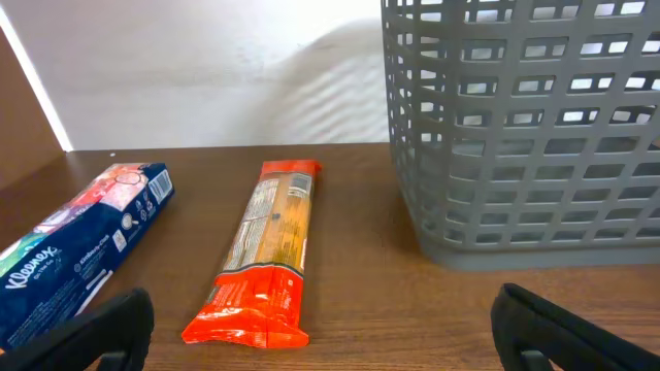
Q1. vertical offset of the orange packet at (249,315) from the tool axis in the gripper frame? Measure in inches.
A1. It's 5.2 in down in the gripper's frame.

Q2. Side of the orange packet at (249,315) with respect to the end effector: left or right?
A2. Left, as far as I can tell.

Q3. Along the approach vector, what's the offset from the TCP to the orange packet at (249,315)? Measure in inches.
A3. Close to 4.7 in.

